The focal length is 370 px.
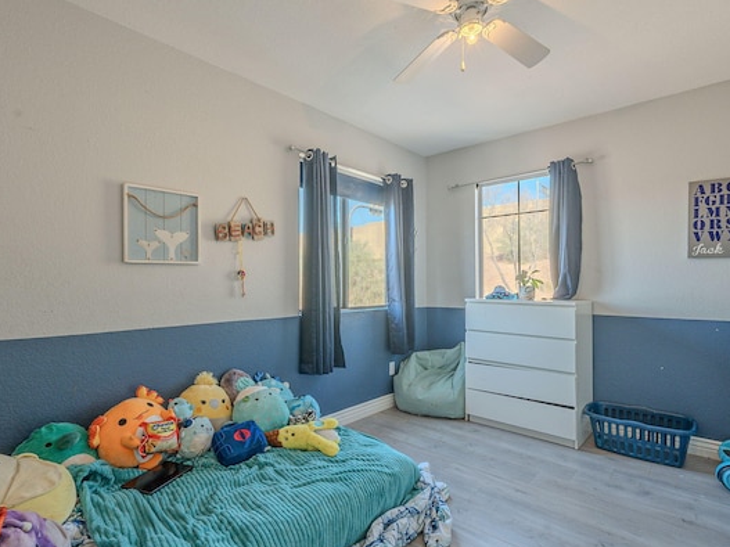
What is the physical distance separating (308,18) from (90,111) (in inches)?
45.2

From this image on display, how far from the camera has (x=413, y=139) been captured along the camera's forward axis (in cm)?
340

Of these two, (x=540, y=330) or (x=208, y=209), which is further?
(x=540, y=330)

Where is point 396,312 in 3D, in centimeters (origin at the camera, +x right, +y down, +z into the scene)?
(27, 34, 330)

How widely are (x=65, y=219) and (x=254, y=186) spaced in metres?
1.05

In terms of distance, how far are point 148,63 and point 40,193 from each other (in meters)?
0.89

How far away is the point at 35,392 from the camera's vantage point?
1.54m

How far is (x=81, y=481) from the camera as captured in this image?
1.40m

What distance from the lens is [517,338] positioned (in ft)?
9.50

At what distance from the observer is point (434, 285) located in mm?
3836

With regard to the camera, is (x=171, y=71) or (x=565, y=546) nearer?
(x=565, y=546)

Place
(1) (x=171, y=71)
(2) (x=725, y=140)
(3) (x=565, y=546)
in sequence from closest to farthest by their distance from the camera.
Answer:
(3) (x=565, y=546)
(1) (x=171, y=71)
(2) (x=725, y=140)

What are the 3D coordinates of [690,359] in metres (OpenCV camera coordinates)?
(2.17, 0.58, 2.62)

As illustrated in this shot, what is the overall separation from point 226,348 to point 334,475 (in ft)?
3.41

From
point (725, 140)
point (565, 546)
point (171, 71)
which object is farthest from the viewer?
point (725, 140)

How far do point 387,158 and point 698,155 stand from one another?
219 cm

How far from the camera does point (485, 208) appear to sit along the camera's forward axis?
3.56m

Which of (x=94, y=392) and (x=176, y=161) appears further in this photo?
(x=176, y=161)

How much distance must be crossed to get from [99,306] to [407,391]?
8.02 feet

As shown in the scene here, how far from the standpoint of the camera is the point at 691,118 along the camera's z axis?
262cm

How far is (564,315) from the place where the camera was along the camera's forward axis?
2.69 meters

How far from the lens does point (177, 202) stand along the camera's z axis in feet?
6.61

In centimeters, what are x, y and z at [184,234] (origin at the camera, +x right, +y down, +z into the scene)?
(-103, -22, 204)
